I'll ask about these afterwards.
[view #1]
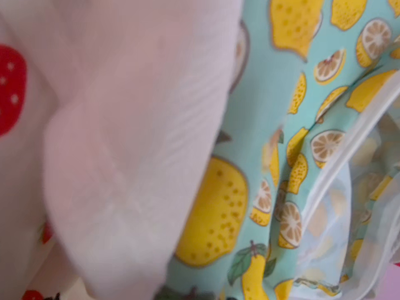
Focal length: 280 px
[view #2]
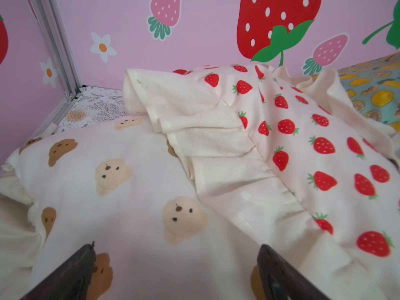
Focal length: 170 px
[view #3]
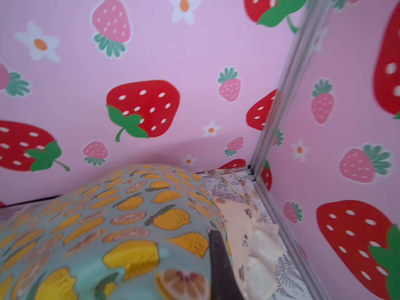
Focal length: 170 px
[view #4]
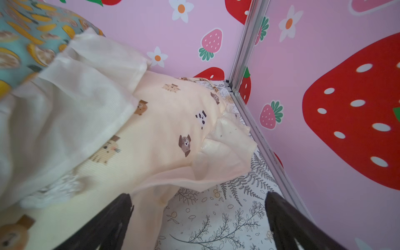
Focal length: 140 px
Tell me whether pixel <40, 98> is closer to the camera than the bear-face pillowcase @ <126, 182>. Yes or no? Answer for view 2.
no
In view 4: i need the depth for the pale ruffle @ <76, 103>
around 5.1 in
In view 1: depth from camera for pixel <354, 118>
around 6.2 in
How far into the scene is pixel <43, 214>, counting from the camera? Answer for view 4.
around 4.0 in
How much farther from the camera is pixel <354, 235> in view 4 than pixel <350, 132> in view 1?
2.3 in
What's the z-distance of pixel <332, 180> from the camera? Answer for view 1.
around 6.3 in
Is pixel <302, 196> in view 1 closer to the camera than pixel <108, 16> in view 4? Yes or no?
yes
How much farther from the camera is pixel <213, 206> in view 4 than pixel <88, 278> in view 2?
6.2 in
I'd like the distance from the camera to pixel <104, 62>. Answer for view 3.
around 14.7 in
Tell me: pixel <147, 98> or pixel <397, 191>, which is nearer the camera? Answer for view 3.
pixel <397, 191>
